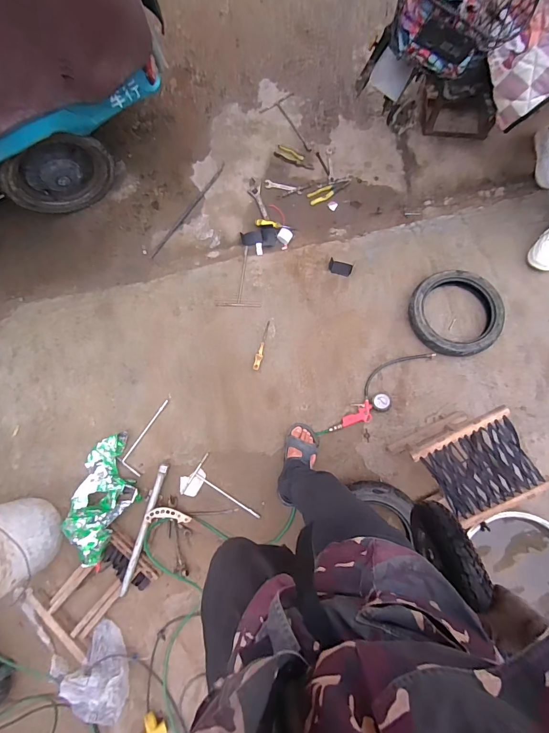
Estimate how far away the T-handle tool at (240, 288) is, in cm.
151.0
